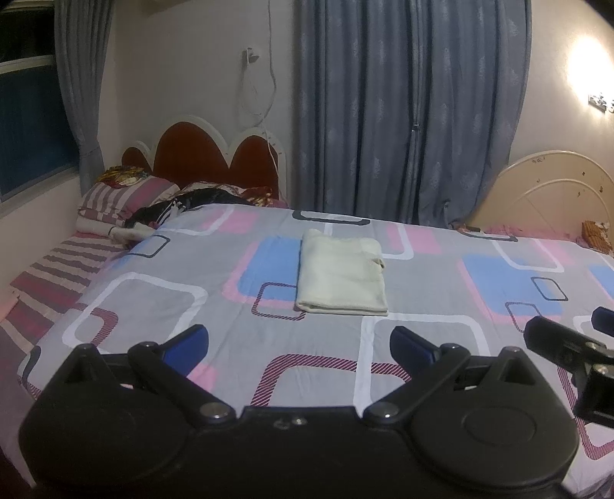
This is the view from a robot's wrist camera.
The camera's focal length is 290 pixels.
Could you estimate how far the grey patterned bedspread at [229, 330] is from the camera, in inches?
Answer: 19.2 in
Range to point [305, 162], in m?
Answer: 1.653 m
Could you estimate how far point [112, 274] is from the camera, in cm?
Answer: 56.7 cm
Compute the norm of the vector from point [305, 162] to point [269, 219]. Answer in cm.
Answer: 89.9 cm
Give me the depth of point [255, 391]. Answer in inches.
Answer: 14.9 in
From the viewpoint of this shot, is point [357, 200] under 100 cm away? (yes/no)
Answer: no
